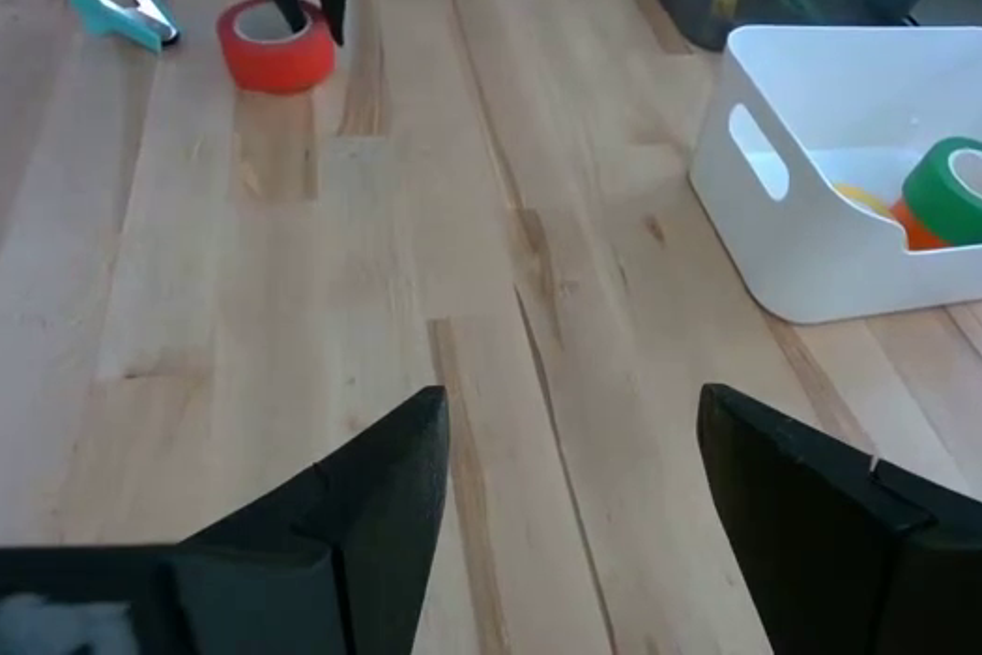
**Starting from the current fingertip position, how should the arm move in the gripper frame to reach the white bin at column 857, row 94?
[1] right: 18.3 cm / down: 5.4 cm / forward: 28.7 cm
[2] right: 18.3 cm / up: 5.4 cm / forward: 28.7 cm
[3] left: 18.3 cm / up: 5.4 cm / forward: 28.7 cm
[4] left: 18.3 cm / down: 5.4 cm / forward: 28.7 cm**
[2] right: 18.3 cm / up: 5.4 cm / forward: 28.7 cm

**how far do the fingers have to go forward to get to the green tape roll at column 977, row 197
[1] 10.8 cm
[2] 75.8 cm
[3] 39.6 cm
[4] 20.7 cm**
[4] 20.7 cm

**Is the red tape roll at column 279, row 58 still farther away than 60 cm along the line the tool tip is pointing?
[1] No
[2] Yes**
[1] No

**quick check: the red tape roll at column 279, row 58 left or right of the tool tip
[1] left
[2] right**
[1] left

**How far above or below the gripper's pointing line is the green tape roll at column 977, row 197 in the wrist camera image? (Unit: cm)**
up: 0.7 cm

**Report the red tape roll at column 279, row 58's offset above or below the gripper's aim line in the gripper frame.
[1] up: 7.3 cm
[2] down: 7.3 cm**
[1] up: 7.3 cm

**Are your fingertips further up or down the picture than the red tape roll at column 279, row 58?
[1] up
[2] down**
[2] down

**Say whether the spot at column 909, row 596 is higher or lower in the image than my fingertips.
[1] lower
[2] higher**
[1] lower

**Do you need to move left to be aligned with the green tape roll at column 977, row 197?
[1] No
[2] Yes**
[1] No

